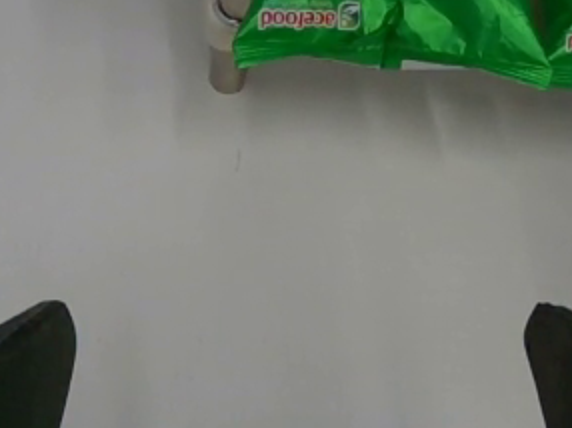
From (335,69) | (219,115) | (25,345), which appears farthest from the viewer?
(335,69)

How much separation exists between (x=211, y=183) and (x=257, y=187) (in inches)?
1.10

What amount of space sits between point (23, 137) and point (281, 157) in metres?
0.15

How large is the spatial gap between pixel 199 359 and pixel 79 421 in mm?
68

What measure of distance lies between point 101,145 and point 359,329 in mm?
189

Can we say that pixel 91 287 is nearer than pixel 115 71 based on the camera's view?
Yes

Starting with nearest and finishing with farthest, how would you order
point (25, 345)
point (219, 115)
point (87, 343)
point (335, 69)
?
point (25, 345), point (87, 343), point (219, 115), point (335, 69)

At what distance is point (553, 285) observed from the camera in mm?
484

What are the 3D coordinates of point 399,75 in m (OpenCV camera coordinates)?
(0.080, -0.098, 0.549)

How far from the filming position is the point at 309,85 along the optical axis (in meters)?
0.53

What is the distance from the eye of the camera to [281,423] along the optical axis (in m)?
0.41

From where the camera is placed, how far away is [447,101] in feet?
1.79

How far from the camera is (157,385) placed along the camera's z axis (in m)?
0.41

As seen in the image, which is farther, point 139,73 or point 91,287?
point 139,73

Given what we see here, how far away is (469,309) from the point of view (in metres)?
0.46

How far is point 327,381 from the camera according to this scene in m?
0.42

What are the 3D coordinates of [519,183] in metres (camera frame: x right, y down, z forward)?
(0.157, -0.021, 0.521)

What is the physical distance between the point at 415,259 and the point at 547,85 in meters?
0.13

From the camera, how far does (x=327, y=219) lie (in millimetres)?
477

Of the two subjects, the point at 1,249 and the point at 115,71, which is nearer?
the point at 1,249

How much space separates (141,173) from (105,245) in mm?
53

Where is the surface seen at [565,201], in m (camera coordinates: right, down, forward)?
(0.189, -0.009, 0.520)

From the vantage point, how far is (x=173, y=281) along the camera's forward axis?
17.20 inches
